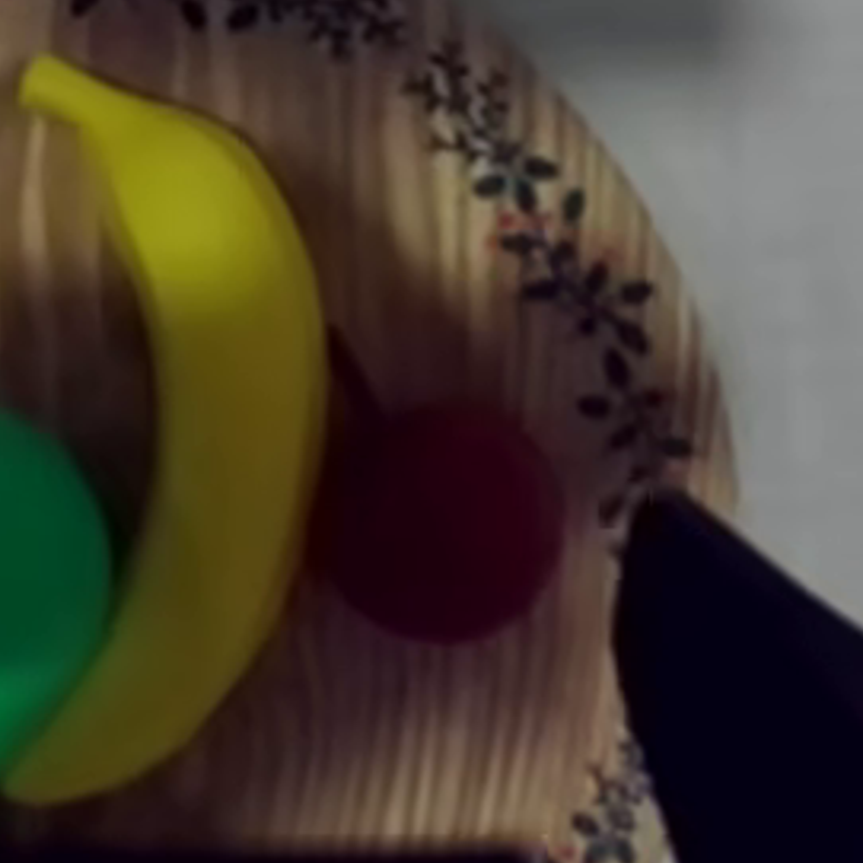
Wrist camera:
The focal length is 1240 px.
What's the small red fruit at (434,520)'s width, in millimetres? 45 millimetres
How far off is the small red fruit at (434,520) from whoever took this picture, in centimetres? 22.7 centimetres
